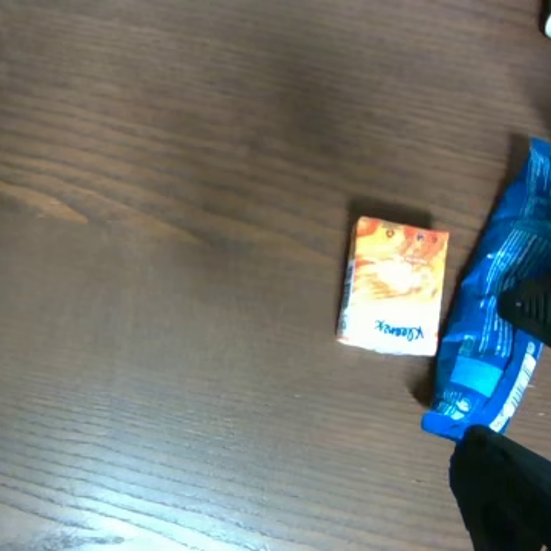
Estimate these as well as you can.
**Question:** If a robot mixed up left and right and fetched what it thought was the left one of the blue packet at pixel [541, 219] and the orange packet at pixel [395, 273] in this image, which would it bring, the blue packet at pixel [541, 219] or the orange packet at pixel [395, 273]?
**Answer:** the blue packet

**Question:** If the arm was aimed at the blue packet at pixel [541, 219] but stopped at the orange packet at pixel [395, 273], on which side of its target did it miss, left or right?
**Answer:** left

